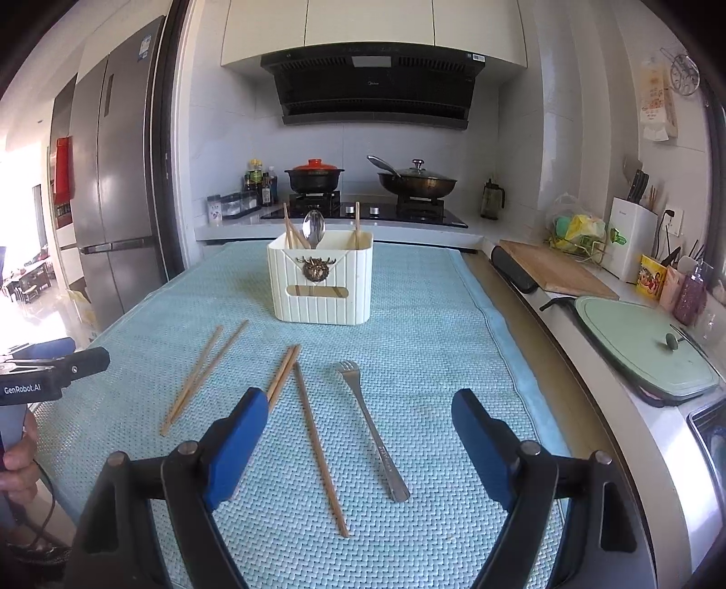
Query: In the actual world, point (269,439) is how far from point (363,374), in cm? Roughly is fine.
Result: 15 centimeters
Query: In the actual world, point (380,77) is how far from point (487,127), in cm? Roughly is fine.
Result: 59 centimeters
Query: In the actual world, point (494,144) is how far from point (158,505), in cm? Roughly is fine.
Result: 163 centimeters
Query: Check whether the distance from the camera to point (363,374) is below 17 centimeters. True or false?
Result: false
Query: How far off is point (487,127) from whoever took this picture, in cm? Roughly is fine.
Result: 106 centimeters
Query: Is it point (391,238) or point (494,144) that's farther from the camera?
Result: point (494,144)
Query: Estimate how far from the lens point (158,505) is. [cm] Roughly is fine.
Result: 16 centimeters
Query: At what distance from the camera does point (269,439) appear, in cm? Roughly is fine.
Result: 25 centimeters
